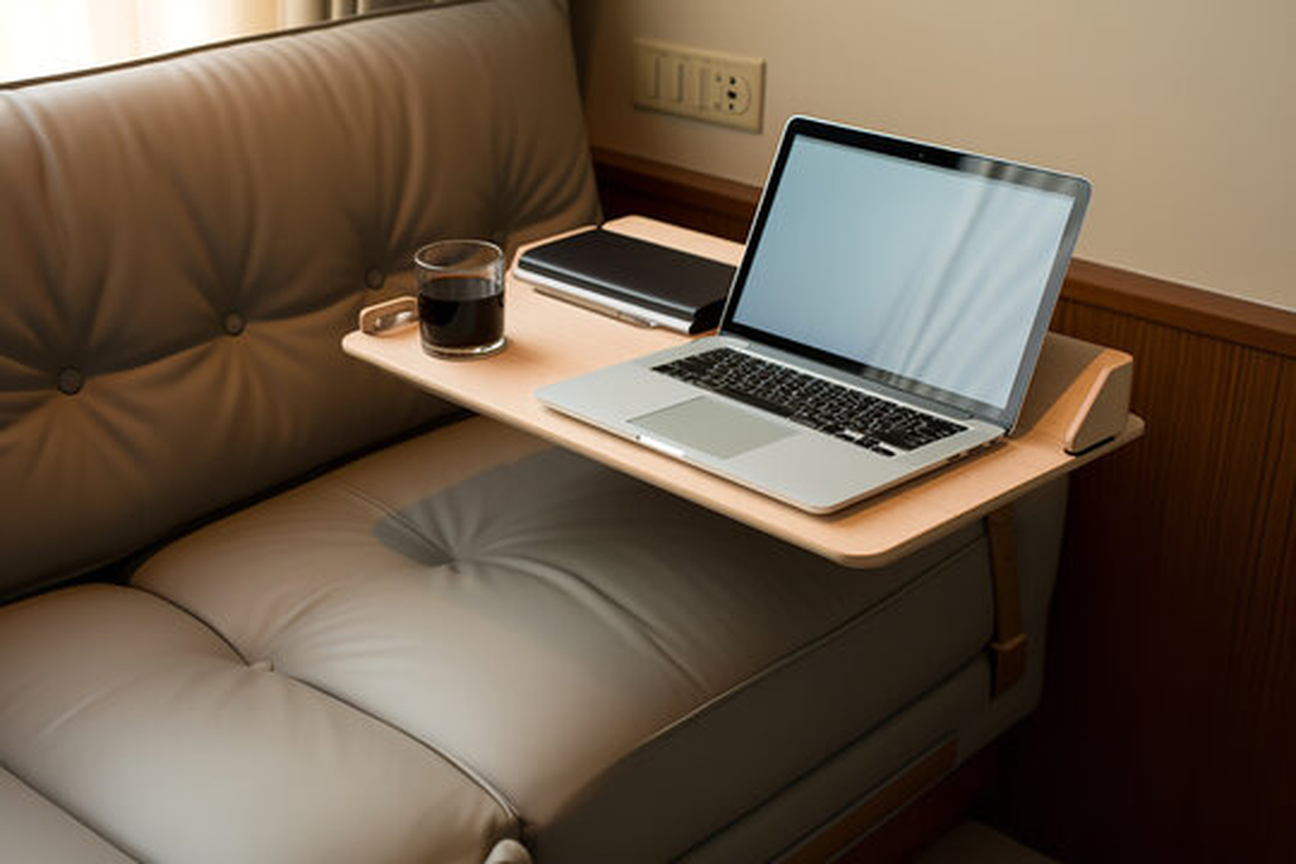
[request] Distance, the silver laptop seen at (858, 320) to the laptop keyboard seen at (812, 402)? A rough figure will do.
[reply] Approximately 0.1 meters
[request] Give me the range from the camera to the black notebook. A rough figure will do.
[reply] Approximately 1.9 meters
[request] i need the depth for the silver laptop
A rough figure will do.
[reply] Approximately 1.7 meters
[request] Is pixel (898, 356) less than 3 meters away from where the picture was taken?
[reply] Yes
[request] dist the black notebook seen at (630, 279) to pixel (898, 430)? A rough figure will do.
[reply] Approximately 0.3 meters
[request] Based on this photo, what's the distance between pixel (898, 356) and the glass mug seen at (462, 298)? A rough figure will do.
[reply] Approximately 0.3 meters
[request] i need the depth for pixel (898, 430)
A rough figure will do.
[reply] Approximately 1.6 meters
